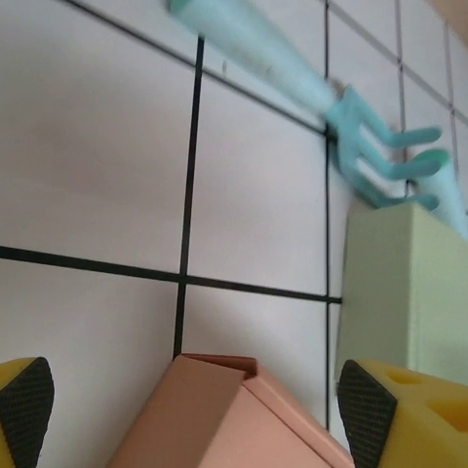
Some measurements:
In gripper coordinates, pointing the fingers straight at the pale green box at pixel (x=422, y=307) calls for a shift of 0.12 meters right and 0.05 meters down.
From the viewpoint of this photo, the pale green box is 0.20 meters away.
